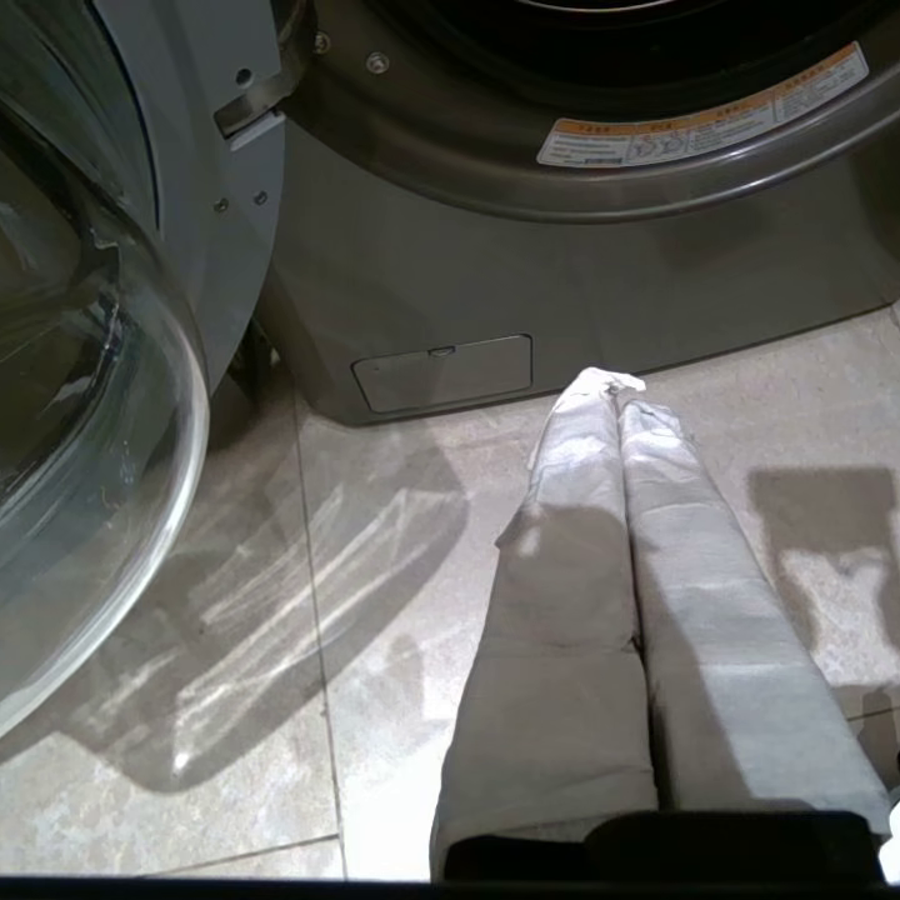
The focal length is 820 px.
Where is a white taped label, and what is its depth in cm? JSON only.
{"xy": [586, 145], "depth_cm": 55.7}
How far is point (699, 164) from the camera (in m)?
0.584
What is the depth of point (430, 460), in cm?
82.5
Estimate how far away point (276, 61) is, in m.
0.350
